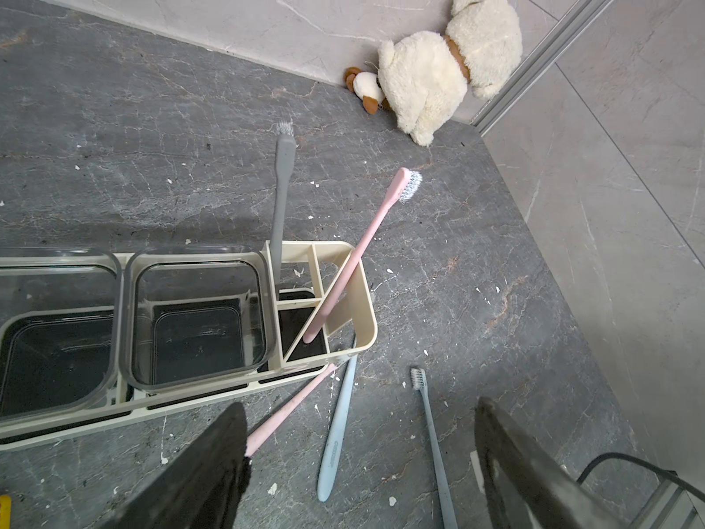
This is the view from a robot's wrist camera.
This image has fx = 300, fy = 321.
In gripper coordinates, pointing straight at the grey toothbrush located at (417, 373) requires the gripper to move down.
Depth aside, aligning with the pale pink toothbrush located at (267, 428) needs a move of 0.081m left and 0.150m down.
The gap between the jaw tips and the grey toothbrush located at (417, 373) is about 0.271m.
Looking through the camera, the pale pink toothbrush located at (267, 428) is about 0.252m away.
